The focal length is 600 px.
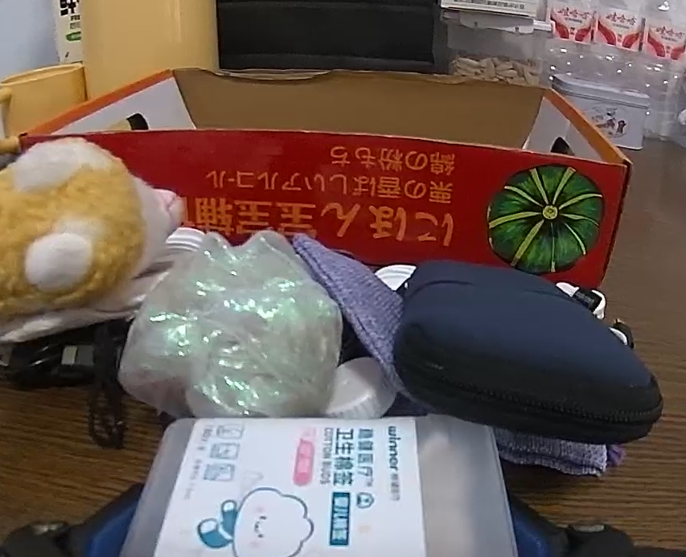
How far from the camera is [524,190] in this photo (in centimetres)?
27.8

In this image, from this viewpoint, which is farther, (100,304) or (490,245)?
(490,245)

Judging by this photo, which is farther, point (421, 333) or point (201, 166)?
point (201, 166)

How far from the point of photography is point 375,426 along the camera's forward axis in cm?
12.7

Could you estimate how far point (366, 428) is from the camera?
0.12 m

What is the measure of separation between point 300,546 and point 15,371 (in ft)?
0.55

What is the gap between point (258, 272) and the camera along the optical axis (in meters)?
0.17

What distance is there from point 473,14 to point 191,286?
0.51m

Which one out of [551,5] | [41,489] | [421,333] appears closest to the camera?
[421,333]

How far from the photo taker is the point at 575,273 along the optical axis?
29.5 cm

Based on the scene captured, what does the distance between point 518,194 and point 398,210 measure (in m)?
0.06

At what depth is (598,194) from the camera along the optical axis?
0.27m

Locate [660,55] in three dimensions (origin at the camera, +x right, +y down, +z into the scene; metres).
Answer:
(0.385, -0.282, 0.621)

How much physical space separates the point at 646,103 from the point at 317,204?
48.0 cm

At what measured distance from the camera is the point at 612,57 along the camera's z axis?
2.093 feet

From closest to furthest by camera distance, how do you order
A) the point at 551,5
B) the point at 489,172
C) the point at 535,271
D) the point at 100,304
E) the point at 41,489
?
the point at 41,489 < the point at 100,304 < the point at 489,172 < the point at 535,271 < the point at 551,5

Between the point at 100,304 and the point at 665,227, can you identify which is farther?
the point at 665,227

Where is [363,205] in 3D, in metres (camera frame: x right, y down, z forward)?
(0.010, -0.036, 0.294)

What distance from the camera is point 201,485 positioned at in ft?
0.36

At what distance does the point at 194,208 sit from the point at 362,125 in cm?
23.6

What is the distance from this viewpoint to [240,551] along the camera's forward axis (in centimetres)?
9.6

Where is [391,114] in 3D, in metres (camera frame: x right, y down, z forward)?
(0.041, -0.139, 0.493)

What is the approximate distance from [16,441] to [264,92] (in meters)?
0.38
